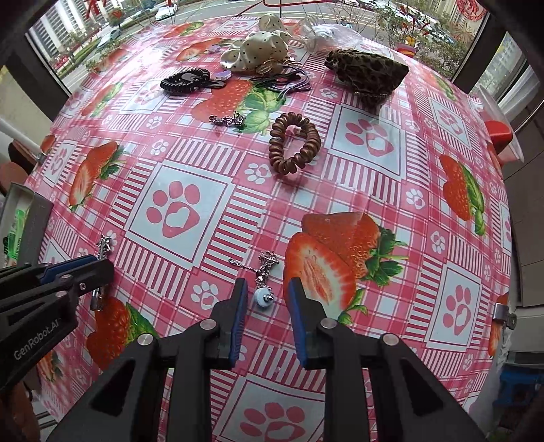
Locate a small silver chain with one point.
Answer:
(228, 120)

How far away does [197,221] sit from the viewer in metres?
0.14

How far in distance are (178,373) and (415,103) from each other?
1.069ft

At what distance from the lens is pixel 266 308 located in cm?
12.5

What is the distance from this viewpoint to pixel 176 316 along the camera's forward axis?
125 mm

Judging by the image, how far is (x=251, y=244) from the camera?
0.14 m

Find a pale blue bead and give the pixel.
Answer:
(264, 298)

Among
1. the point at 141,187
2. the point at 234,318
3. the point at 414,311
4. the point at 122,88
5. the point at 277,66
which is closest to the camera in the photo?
the point at 234,318

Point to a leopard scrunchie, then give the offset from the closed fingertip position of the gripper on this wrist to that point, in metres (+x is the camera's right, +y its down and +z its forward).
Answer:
(367, 73), offset (0.086, -0.172, -0.005)

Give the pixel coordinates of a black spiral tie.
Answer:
(185, 80)

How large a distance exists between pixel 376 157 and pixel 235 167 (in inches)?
4.61

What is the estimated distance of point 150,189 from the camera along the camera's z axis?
15.1 centimetres

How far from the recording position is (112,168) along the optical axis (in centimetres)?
15.9

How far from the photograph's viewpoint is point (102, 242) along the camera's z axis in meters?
0.14

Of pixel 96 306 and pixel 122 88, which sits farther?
pixel 122 88

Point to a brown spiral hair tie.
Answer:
[294,143]

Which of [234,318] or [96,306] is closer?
[234,318]

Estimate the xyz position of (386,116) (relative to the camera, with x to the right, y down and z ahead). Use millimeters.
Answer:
(125, -121, 167)

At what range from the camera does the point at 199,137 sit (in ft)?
0.53

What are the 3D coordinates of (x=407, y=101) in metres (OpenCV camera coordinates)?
(0.174, -0.160, 0.175)

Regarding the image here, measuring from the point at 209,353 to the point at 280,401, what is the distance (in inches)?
3.40

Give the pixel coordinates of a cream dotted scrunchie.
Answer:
(258, 51)
